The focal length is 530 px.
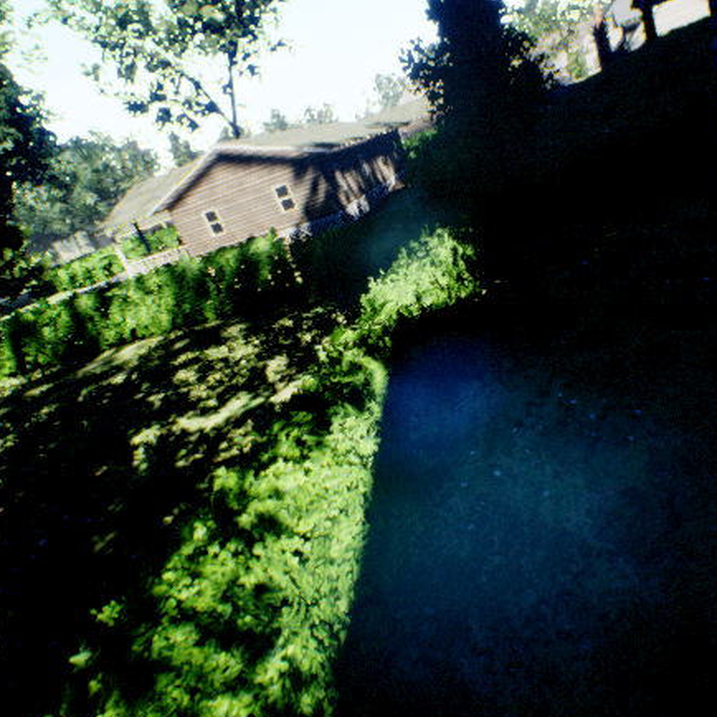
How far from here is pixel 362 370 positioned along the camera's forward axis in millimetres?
5920

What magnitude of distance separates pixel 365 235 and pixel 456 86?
5.62 metres

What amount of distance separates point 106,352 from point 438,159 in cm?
1484

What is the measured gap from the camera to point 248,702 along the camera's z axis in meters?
3.18

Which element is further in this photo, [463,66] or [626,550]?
[463,66]

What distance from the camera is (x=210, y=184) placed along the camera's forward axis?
103 ft

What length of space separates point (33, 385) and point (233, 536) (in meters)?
20.4

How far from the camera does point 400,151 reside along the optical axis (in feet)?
148

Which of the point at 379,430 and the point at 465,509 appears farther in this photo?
the point at 465,509

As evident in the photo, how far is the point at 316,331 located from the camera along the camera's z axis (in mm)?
13963

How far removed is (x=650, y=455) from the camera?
5.43 metres

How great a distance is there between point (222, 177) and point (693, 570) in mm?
31371

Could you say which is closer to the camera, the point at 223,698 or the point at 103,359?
the point at 223,698

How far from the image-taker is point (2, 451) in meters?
14.7

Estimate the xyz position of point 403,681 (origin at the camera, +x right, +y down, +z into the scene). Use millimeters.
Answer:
(380, 2523, 4357)

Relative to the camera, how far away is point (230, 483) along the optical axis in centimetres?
453

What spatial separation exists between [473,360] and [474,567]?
4398mm

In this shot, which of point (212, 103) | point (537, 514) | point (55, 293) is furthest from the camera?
point (55, 293)

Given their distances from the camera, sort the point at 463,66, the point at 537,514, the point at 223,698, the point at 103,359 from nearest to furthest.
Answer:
the point at 223,698 < the point at 537,514 < the point at 463,66 < the point at 103,359

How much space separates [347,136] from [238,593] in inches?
1354

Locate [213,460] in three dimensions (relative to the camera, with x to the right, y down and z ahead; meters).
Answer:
(-2.40, 1.69, 9.48)

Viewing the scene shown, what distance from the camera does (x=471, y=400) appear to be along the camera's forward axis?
7879mm

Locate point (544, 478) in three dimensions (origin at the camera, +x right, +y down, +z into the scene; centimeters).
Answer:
(207, 132, 579)
